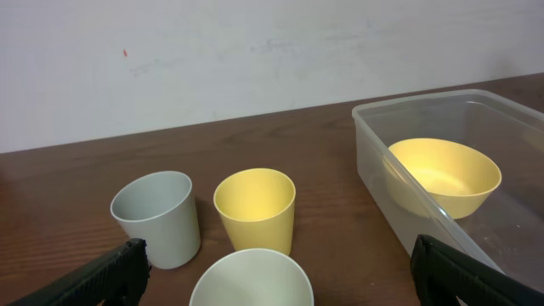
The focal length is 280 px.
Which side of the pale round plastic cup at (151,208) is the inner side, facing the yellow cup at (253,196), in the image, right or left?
Right
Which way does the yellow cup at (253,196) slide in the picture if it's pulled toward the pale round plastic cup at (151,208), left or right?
Left
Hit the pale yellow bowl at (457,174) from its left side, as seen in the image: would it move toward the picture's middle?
No
